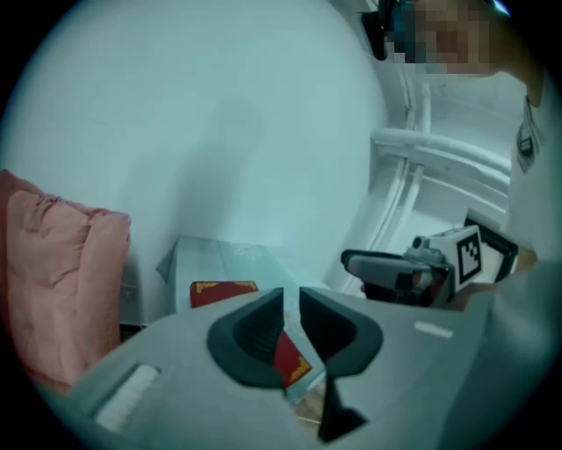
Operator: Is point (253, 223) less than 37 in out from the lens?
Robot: yes
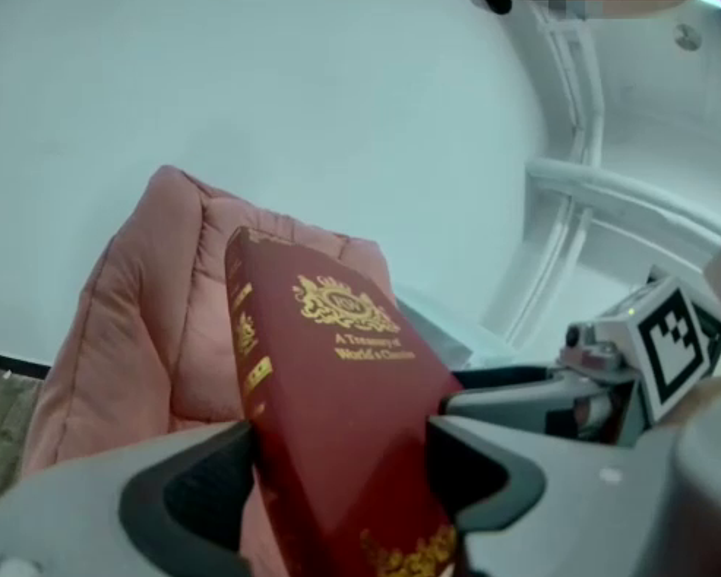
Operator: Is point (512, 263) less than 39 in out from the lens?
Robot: no
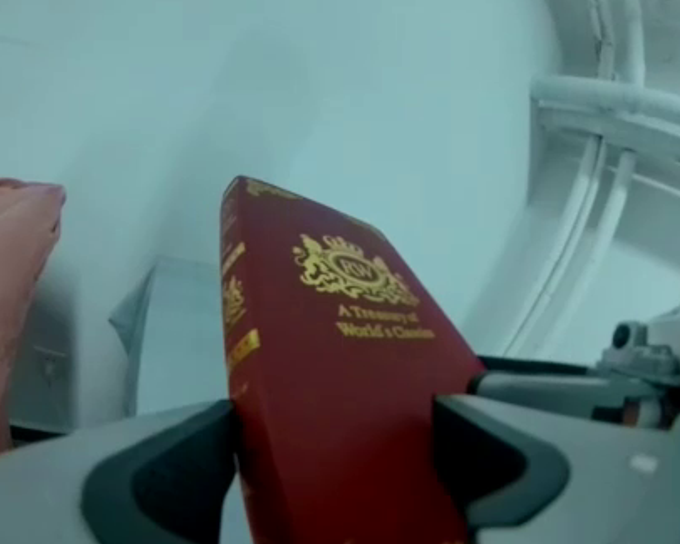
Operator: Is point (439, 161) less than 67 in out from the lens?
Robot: yes
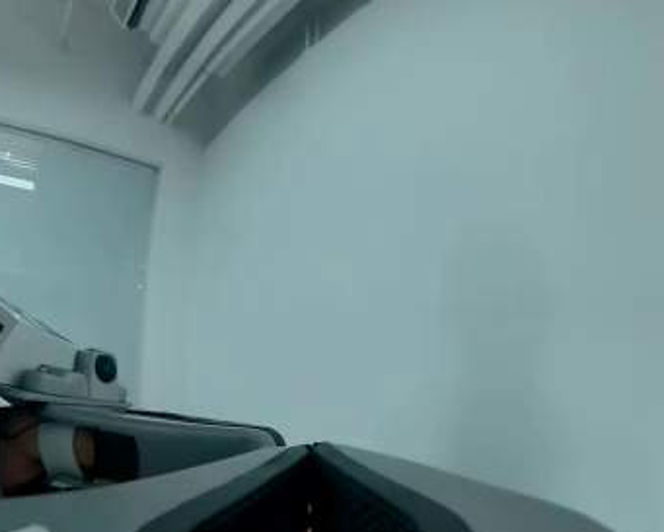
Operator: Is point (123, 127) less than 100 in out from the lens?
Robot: yes
